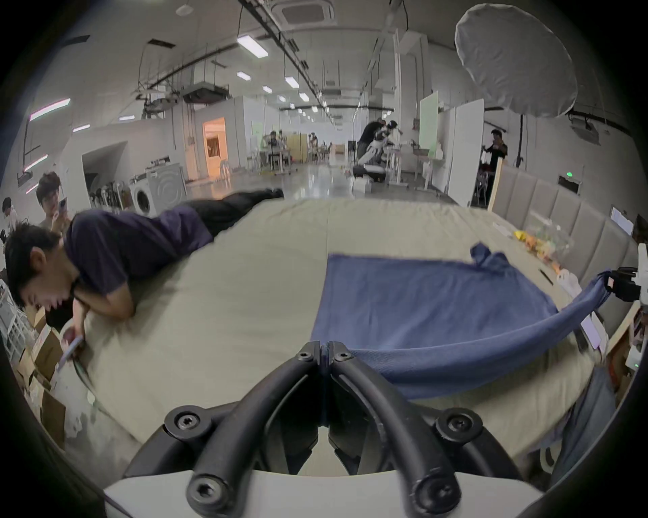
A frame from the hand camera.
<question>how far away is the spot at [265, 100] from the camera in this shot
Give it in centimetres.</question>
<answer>About 540.3 centimetres.</answer>
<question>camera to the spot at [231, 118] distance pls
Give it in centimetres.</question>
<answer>I'd say 504.1 centimetres.</answer>
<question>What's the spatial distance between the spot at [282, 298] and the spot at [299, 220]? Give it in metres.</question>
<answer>Estimated: 0.440 metres.</answer>
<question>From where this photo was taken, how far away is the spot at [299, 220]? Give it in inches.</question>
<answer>Its depth is about 29.7 inches.</answer>
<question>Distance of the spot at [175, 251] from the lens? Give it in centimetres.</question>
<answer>Close to 48.1 centimetres.</answer>
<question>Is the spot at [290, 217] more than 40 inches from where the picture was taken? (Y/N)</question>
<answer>N</answer>
